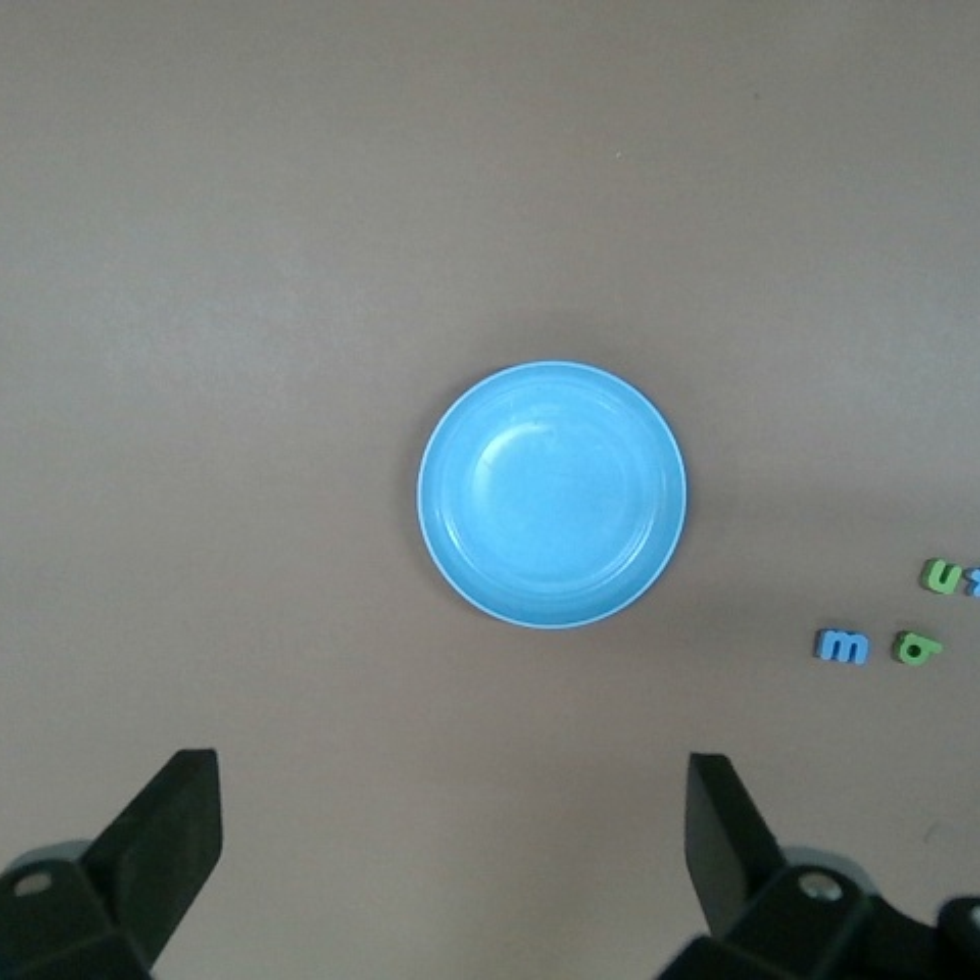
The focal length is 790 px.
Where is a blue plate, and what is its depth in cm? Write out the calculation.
Pixel: (552, 478)
Edges: (419, 495), (684, 495)
Size in pixels = 684 - 419 = 265 px
Real size ≈ 19.7 cm
Depth = focal length · real size / size in pixels = 790 · 19.7 / 265 = 58.7 cm
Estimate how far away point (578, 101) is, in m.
0.579
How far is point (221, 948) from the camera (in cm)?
65.1
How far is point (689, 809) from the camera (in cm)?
15.4
